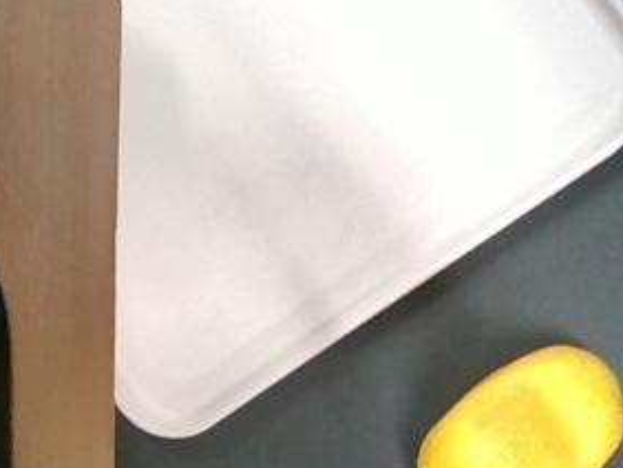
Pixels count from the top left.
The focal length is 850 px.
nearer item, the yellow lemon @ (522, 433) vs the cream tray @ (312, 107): The yellow lemon.
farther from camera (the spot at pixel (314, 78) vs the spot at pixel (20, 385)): The spot at pixel (314, 78).
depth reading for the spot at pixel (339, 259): 36.9 centimetres.
